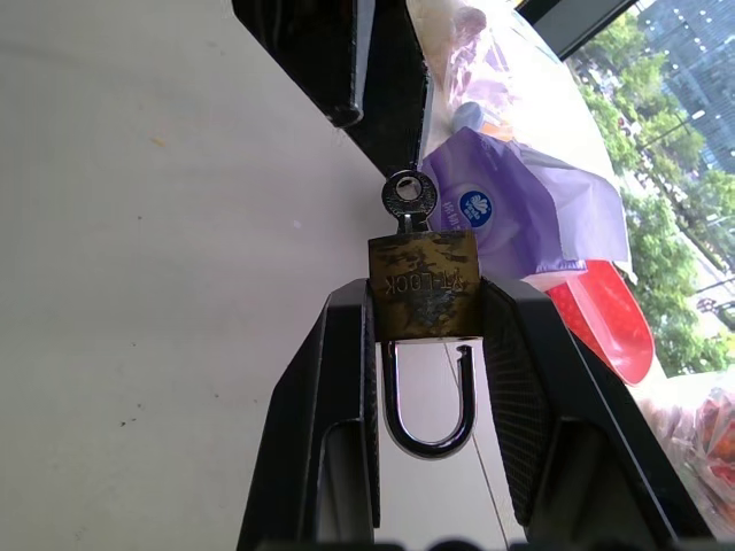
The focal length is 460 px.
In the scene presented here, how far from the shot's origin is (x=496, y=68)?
42.0 centimetres

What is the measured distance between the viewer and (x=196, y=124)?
243mm

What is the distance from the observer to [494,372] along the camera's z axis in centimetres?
8.7

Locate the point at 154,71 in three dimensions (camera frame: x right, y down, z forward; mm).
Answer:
(-112, -110, 241)

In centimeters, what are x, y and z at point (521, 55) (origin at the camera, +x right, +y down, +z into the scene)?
(15.3, -21.1, 43.1)

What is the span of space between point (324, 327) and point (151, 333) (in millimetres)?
128

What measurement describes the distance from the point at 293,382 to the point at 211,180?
0.191 m

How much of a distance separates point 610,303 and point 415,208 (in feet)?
1.138

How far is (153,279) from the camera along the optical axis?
19.1cm

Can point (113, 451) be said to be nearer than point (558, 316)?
No

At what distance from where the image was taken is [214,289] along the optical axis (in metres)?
0.208

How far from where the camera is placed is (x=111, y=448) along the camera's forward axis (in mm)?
154

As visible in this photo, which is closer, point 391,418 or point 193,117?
point 391,418

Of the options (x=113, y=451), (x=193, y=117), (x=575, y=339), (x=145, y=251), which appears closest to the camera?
(x=575, y=339)

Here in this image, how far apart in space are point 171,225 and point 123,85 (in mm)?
80

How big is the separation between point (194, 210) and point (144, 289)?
0.168ft

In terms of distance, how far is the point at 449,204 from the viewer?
292mm

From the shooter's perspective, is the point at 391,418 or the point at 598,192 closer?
the point at 391,418

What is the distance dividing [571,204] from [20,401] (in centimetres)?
28.3

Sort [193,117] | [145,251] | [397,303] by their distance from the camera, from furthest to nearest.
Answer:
[193,117], [145,251], [397,303]

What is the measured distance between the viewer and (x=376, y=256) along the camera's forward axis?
0.324 ft

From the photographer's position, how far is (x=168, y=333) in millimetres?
184

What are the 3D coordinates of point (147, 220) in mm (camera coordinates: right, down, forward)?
(-96, -24, 201)
